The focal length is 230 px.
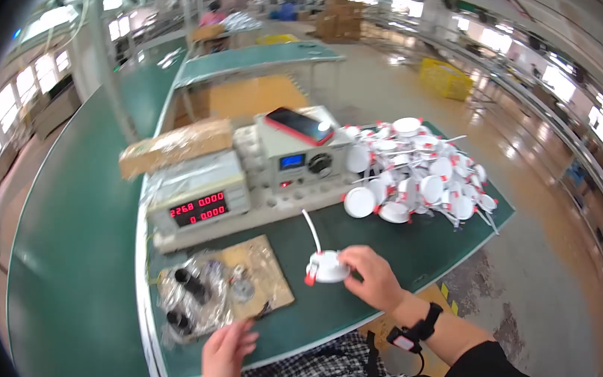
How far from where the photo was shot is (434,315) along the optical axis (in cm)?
29.1

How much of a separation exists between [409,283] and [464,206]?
30.4cm

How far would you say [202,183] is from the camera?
16.48 inches

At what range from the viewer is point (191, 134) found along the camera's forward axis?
473 mm

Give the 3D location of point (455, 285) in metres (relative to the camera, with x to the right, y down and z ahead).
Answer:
(0.967, 0.604, 1.108)

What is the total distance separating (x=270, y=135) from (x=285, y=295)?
35.0cm

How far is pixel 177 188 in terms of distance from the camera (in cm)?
40.6

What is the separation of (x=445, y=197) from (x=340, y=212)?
0.925ft

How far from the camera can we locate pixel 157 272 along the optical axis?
436 millimetres

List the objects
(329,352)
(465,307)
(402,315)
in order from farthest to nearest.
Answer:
1. (465,307)
2. (329,352)
3. (402,315)

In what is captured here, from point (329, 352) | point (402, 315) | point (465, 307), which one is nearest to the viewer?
point (402, 315)

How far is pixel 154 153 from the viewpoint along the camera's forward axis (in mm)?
452

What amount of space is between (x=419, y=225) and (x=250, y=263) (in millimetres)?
419

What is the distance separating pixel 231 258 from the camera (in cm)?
46.5

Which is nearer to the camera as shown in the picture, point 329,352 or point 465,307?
point 329,352

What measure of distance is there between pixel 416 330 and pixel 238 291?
1.129 feet

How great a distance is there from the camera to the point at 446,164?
20.73 inches

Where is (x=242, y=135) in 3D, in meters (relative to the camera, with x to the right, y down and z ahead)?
(-0.197, -0.176, 0.723)

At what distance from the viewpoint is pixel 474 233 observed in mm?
526

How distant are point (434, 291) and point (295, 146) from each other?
1.202 meters

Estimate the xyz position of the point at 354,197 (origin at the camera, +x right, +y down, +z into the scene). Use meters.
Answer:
(0.130, 0.023, 0.556)
